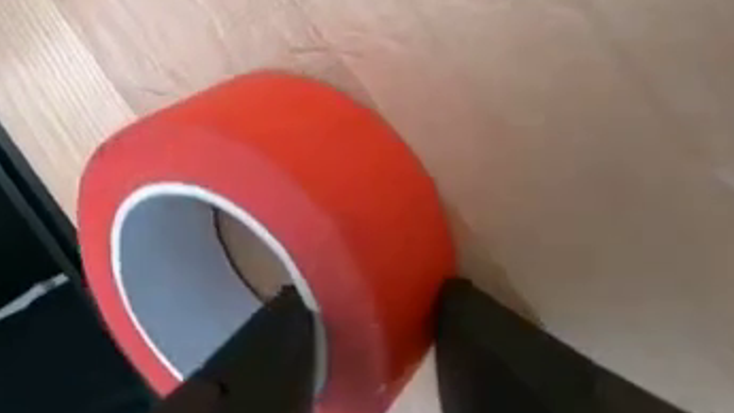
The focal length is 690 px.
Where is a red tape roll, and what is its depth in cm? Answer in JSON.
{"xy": [271, 152], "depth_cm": 9.6}
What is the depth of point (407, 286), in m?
0.10
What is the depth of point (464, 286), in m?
0.10
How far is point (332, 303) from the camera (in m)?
0.10
